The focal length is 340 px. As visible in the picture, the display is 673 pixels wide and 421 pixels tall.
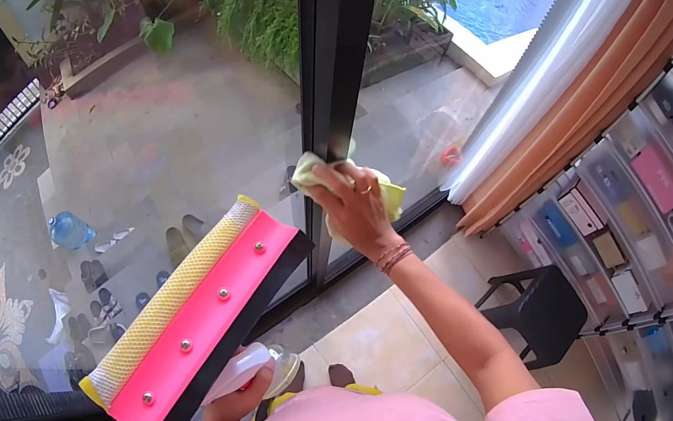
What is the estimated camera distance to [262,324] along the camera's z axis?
126.5 centimetres

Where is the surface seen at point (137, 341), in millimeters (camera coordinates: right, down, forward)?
(-160, 103, 224)

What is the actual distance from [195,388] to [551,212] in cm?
129.2

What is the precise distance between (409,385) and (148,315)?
125.5cm

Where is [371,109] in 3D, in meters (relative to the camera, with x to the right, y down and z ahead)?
(0.252, -0.721, 2.327)

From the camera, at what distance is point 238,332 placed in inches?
10.37

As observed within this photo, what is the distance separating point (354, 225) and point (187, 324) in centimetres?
25.5

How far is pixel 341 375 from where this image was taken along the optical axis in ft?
4.005

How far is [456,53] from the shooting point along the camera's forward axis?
2.421m

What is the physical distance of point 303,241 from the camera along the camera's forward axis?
13.16 inches

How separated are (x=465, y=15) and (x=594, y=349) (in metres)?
3.039

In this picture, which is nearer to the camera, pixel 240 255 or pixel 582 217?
pixel 240 255

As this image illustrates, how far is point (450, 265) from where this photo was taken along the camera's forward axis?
1427 mm

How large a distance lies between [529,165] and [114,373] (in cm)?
124.0

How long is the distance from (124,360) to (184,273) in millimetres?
94

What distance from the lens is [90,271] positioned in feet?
5.620

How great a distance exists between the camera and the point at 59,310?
1.676m

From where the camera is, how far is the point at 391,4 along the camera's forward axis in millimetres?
2131

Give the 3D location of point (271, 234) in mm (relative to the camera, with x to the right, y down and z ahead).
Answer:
(-64, 23, 329)
